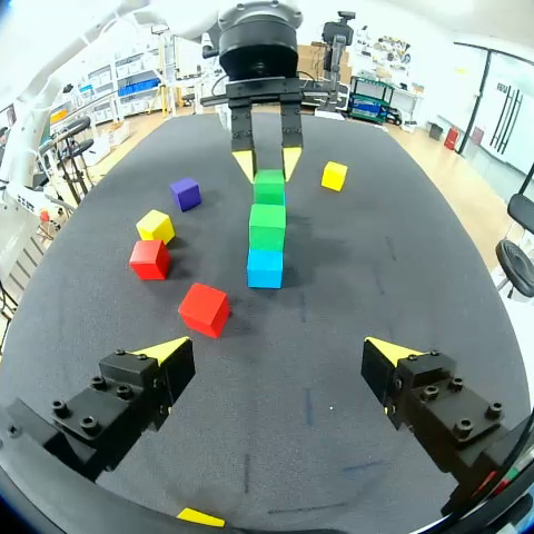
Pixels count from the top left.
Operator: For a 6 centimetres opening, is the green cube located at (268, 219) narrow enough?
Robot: Yes.
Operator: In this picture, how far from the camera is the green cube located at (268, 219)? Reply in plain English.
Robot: About 19.2 centimetres from the camera.
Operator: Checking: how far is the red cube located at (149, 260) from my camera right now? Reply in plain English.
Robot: That's 19.1 centimetres.
